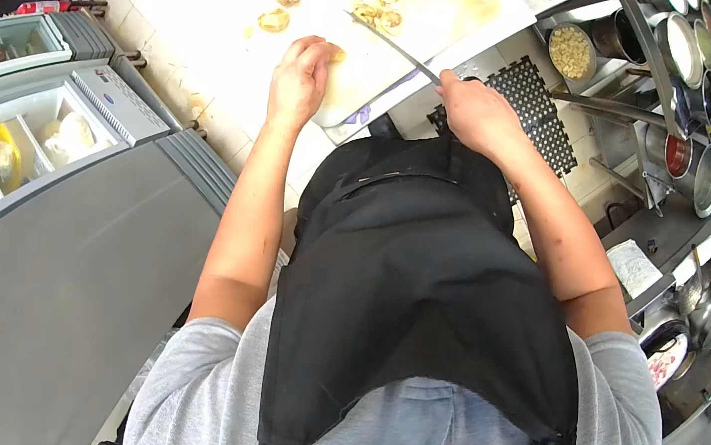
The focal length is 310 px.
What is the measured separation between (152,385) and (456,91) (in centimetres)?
43.8

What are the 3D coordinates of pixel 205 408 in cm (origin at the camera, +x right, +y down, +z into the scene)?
(-10.1, 12.7, 16.3)

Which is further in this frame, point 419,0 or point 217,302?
point 419,0

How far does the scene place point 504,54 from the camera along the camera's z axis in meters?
1.076

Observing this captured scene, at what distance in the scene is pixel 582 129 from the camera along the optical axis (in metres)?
1.150

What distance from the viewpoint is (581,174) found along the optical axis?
1.225 m

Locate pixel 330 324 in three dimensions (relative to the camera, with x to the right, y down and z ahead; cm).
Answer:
(-1.8, 7.4, 21.5)

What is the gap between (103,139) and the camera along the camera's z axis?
84.4 cm

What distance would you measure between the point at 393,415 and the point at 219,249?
1.007 ft

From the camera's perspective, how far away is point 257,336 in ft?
0.714

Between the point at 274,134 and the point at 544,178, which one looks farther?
the point at 274,134

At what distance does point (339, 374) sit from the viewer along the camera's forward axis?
0.181 m

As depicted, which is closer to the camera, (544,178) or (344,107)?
(544,178)

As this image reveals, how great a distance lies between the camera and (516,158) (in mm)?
304

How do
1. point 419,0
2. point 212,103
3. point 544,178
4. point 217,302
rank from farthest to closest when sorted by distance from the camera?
point 212,103
point 419,0
point 217,302
point 544,178

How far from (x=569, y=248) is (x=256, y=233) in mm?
395

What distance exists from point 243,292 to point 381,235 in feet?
0.638

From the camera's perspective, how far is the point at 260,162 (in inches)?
15.57

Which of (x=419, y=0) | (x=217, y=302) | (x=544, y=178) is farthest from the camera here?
(x=419, y=0)

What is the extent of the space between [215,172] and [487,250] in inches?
42.89

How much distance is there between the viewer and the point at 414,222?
11.36 inches

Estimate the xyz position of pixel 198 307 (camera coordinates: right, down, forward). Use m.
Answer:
(-0.188, 0.102, 0.323)

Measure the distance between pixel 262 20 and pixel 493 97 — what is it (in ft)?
1.140
